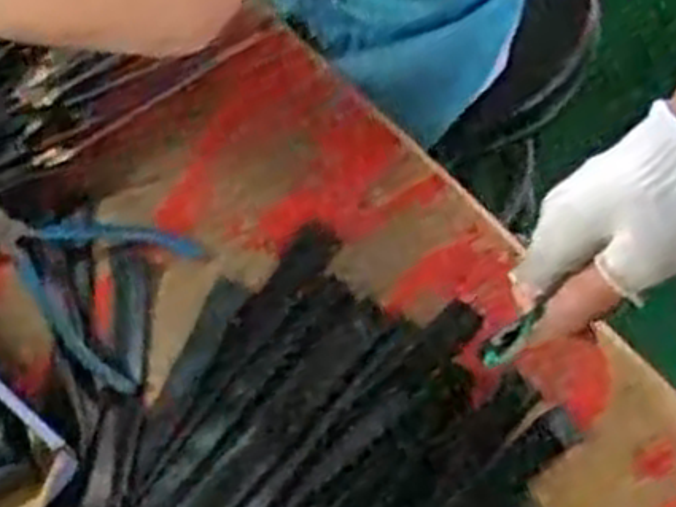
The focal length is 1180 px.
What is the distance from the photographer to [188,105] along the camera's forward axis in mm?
782

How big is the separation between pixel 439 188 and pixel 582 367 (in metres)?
0.145

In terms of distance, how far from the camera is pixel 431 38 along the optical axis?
0.824 m

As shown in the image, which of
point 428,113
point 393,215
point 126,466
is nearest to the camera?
point 126,466

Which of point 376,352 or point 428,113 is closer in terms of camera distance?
point 376,352

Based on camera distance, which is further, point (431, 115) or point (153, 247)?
point (431, 115)

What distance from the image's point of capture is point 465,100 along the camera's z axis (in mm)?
897

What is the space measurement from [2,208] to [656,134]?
0.394 meters

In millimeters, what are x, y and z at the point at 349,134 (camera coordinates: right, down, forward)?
(7, -80, 794)

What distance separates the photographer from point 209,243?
76.5cm

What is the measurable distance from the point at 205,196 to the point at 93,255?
3.29 inches

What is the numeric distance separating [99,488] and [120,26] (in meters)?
0.273

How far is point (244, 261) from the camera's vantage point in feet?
2.506

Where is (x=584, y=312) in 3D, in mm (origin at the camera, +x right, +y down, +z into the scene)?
(124, 29, 616)

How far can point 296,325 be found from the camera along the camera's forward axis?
0.747 meters

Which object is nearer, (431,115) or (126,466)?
(126,466)

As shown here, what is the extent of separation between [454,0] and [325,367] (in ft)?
0.876

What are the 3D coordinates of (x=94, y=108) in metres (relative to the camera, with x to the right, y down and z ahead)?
(-0.159, -0.094, 0.760)

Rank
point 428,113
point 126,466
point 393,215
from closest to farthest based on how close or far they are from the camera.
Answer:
1. point 126,466
2. point 393,215
3. point 428,113

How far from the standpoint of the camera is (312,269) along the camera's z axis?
0.766 m

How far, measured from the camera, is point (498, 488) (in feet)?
2.380

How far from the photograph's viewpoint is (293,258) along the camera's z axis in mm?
768

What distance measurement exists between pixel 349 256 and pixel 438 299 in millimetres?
63
